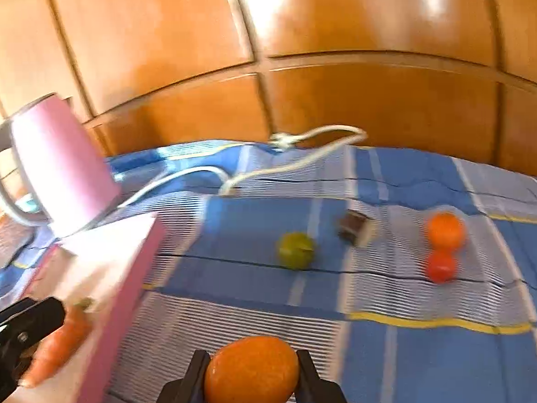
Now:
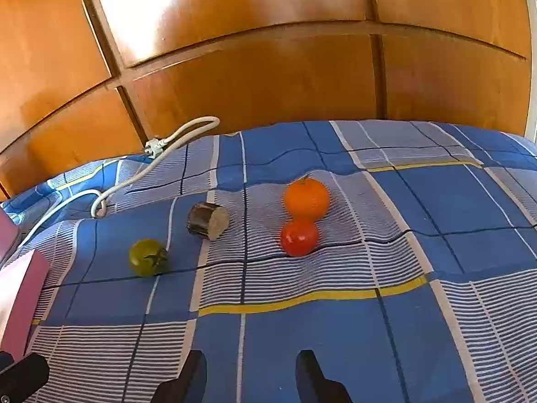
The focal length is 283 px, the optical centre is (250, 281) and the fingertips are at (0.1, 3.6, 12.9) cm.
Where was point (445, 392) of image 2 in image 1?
out of view
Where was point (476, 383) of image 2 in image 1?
out of view
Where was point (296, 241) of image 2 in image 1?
[438, 269]
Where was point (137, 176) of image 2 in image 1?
[277, 168]
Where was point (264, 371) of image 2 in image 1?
[409, 381]
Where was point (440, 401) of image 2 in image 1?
out of view
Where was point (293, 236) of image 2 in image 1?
[436, 264]
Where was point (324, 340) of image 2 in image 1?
[458, 363]
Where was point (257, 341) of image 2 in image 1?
[404, 354]
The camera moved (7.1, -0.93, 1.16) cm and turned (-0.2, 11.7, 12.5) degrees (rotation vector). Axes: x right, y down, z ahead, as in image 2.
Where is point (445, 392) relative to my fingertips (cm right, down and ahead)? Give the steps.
Match in image 1: out of view, so can't triangulate
Depth by eye ≈ 11.7 cm
Right of the camera ≈ 10.5 cm
Down from the camera ≈ 6.0 cm
Offset = (right, down, depth) - fingertips = (10.5, 6.0, 11.7) - (0.1, 3.6, 12.9) = (10.4, 2.4, -1.2) cm
Would the fingertips close on that exact spot? no
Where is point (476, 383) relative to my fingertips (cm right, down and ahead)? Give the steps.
Match in image 1: out of view, so can't triangulate
Depth by eye ≈ 11.2 cm
Right of the camera ≈ 12.6 cm
Down from the camera ≈ 5.7 cm
Offset = (right, down, depth) - fingertips = (12.6, 5.7, 11.2) - (0.1, 3.6, 12.9) = (12.5, 2.1, -1.7) cm
Would the fingertips close on that exact spot? no
